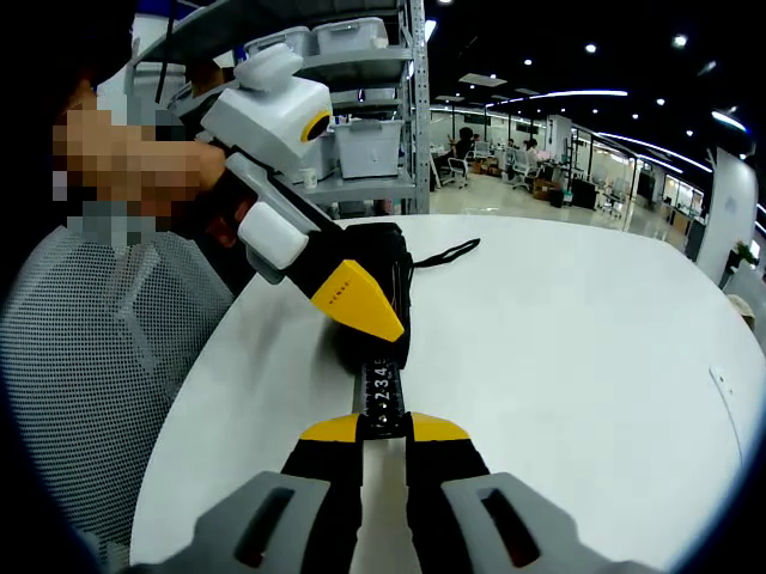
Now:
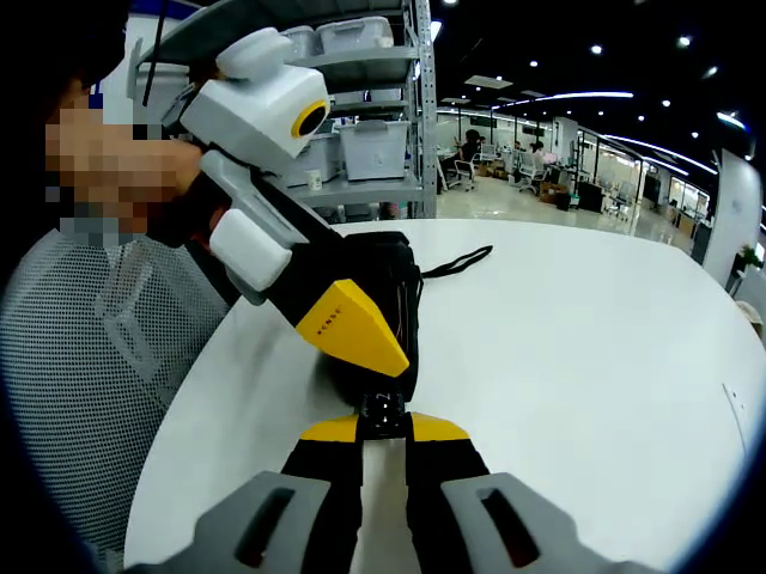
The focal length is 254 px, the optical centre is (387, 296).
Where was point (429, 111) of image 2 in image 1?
[422, 111]
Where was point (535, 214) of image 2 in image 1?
[528, 211]
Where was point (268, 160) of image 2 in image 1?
[281, 162]
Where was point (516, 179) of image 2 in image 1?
[510, 177]
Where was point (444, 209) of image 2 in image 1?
[438, 206]
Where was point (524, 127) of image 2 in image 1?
[518, 124]
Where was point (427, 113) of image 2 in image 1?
[421, 112]
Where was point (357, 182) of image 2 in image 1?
[352, 180]
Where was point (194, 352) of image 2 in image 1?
[200, 342]
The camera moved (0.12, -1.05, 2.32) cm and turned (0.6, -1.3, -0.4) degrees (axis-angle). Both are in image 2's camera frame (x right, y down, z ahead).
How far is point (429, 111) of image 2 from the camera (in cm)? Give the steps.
Match in image 1: (422, 111)
Lens distortion: too large to triangulate
Depth ≈ 66.0 cm
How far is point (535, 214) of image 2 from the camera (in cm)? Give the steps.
Match in image 1: (528, 211)
Lens distortion: too large to triangulate
Depth ≈ 297.3 cm
